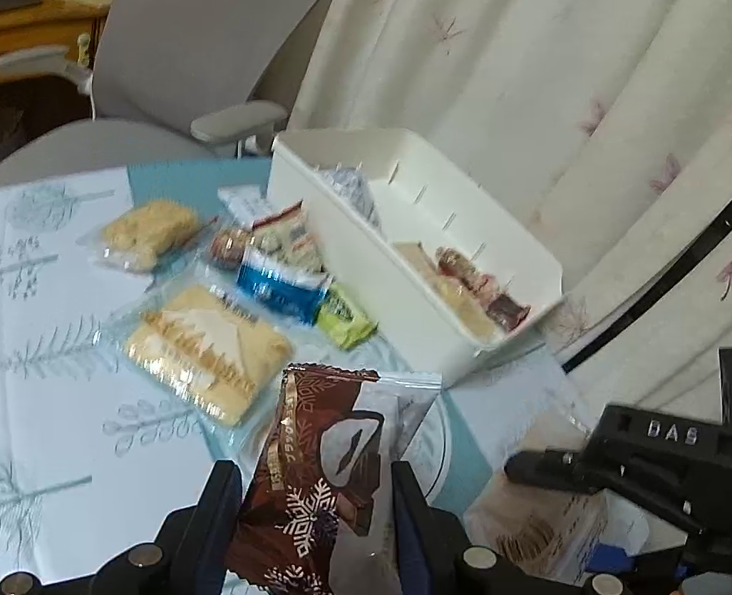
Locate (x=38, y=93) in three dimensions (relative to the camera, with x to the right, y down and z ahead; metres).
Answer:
(-1.089, -0.782, 1.106)

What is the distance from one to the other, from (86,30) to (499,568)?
3.887 ft

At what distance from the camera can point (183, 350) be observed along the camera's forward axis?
0.962ft

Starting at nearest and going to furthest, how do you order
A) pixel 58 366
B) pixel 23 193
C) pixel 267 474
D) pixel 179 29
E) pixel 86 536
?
pixel 267 474 < pixel 86 536 < pixel 58 366 < pixel 23 193 < pixel 179 29

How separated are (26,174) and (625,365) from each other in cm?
102.3

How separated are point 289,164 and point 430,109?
0.305 meters

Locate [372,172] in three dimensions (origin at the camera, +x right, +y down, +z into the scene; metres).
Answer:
(0.012, -0.180, 0.618)

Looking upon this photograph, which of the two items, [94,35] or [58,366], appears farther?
[94,35]

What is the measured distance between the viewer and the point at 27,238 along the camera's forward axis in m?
0.342

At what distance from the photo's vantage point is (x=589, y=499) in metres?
0.197

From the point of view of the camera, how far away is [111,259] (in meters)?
0.349

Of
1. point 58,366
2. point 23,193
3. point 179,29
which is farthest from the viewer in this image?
point 179,29

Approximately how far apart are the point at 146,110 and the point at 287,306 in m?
0.751

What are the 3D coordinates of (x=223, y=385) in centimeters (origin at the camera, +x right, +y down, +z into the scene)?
(-9.9, 6.0, 29.1)

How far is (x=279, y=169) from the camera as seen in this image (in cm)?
45.2

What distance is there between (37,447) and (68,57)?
0.998 metres

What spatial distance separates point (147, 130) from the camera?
2.814 ft

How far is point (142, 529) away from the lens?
22.7cm

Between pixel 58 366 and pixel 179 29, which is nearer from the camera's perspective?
pixel 58 366

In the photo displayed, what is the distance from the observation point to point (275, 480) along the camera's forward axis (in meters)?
0.107

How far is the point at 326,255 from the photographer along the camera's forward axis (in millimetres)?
442

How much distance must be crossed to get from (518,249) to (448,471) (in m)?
0.309

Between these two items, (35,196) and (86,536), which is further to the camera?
(35,196)
